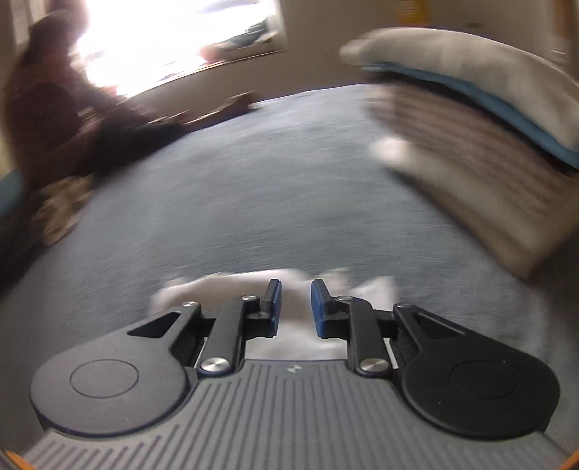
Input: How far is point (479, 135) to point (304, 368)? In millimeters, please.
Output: 228 mm
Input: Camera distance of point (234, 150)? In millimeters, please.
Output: 558 mm
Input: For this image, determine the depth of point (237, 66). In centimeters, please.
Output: 128 cm
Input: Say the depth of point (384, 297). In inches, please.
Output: 9 in
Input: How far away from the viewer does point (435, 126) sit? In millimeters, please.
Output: 226 mm
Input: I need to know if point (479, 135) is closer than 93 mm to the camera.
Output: No
